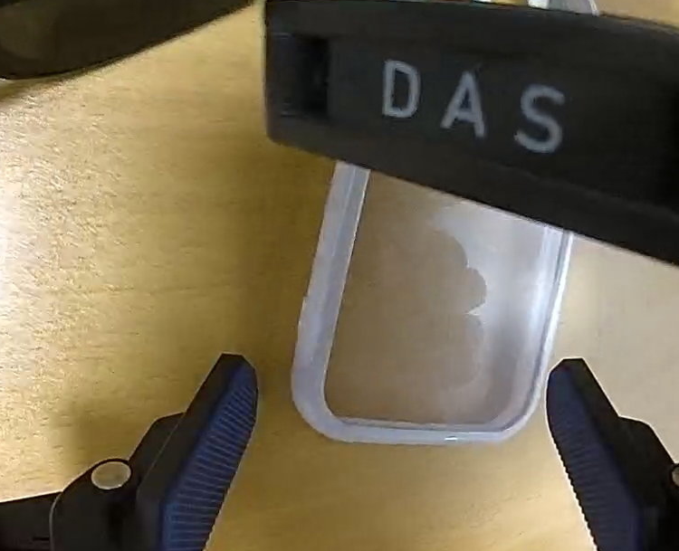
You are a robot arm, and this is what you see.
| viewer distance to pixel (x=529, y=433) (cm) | 18.3 |
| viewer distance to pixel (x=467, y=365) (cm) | 17.1 |
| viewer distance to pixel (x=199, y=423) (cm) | 8.8 |
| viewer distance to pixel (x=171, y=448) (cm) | 8.3 |
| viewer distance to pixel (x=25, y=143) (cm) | 11.7 |
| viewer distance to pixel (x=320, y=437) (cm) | 15.4 |
